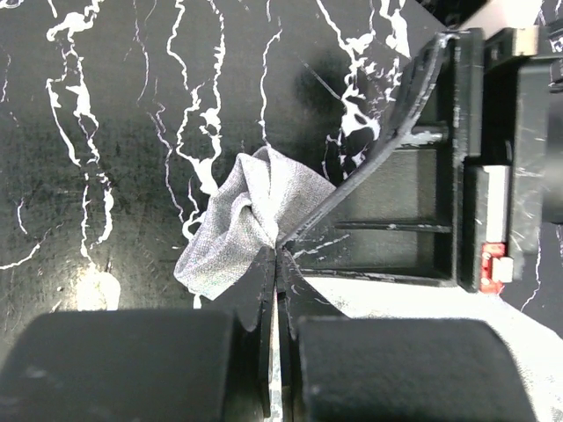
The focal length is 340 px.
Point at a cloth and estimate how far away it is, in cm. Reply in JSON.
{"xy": [270, 191], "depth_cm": 17.0}
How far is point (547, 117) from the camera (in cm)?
11.8
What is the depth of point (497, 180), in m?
0.123
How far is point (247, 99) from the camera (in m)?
0.199
